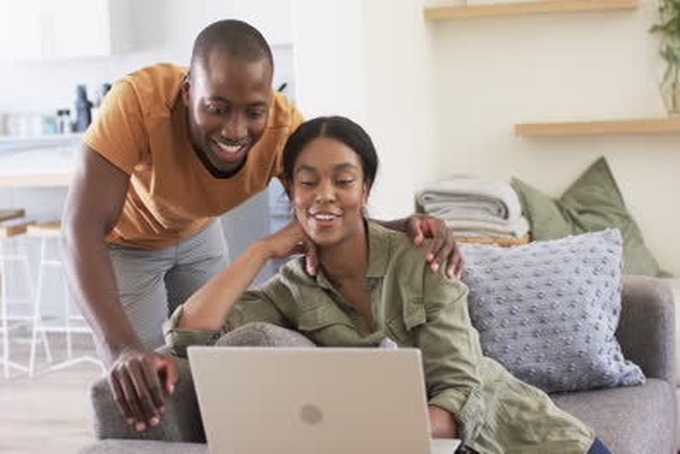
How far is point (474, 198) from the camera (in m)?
3.861
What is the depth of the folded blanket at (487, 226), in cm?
377.9
